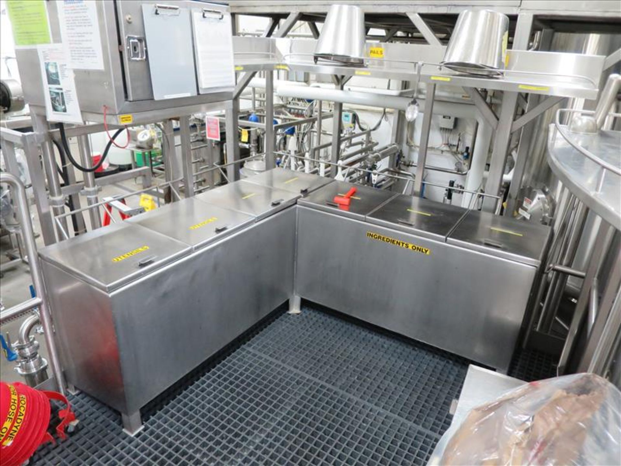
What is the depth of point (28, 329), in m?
1.970
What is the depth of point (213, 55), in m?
2.035
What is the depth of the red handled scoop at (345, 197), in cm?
262.8
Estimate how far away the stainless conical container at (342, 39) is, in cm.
240.4
